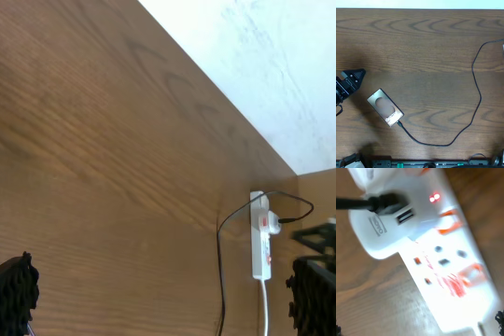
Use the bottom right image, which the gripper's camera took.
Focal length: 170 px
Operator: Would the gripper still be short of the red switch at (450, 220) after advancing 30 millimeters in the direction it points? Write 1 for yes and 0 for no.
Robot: 1
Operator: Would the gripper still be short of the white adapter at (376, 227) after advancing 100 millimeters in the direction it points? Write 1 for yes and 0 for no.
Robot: 0
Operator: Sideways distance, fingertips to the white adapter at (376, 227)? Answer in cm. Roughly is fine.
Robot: left 3
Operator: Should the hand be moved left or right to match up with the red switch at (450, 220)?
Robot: right
